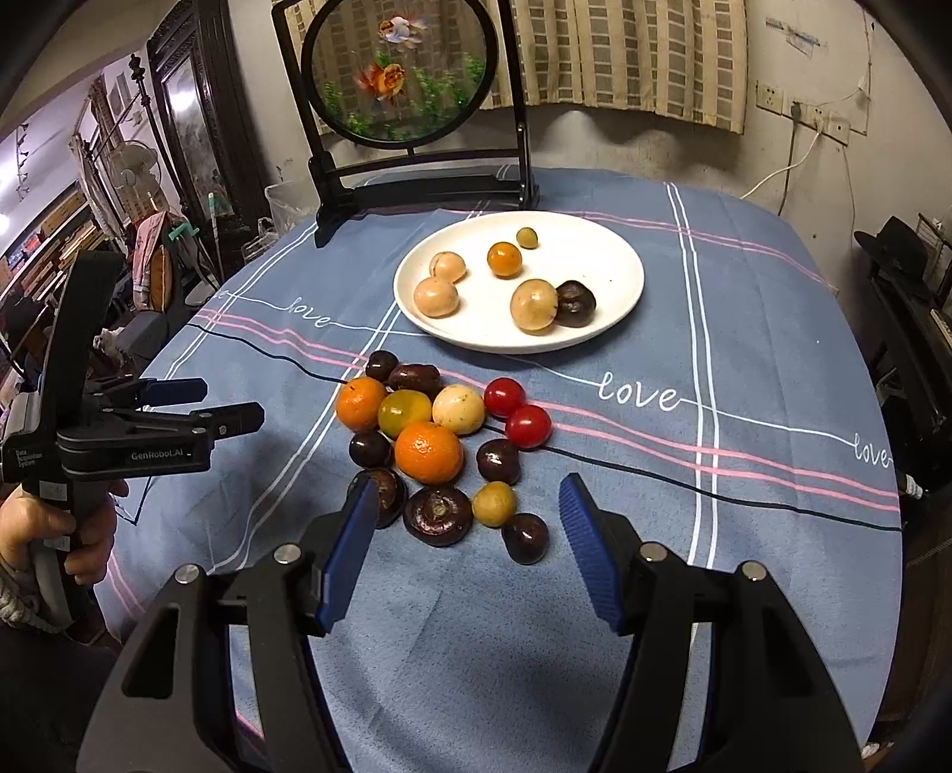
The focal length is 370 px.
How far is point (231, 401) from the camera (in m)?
0.332
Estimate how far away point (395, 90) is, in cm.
38.2
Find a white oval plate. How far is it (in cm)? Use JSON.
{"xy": [576, 248], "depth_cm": 39.7}
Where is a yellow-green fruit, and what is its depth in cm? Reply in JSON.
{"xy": [494, 503], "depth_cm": 21.5}
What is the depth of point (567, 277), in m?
0.371
